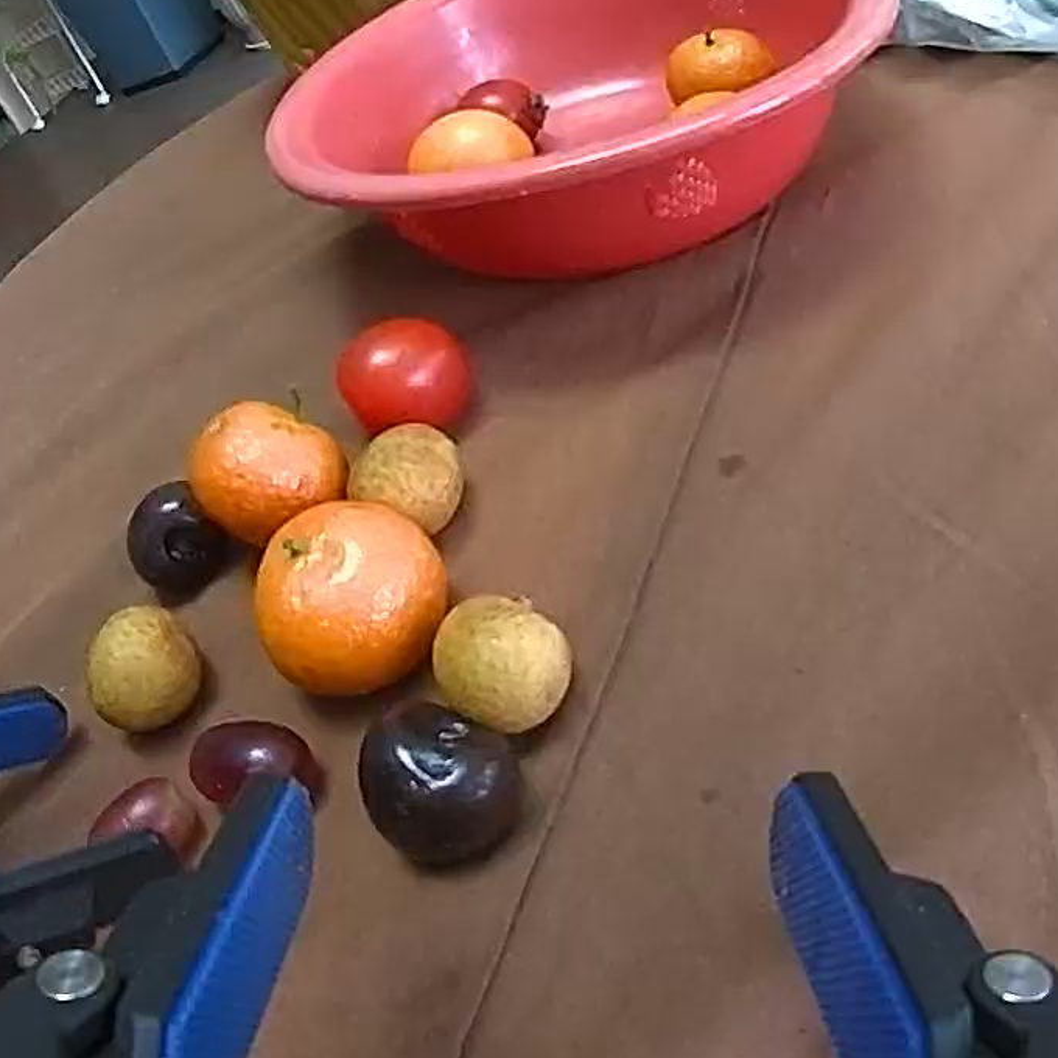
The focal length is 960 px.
Q1. How wide does the hand have to open to take the orange at (346, 581), in centimeters? Roughly is fine.
A1. About 4 centimetres.

Q2. Which is closer: the pink bowl, the orange at (346, 581)?
A2. The orange.

Q3. Between the red tomato at (406, 371) and the pink bowl at (579, 19), what's the distance, in centimeters? Roughly is fine.
A3. About 19 centimetres.

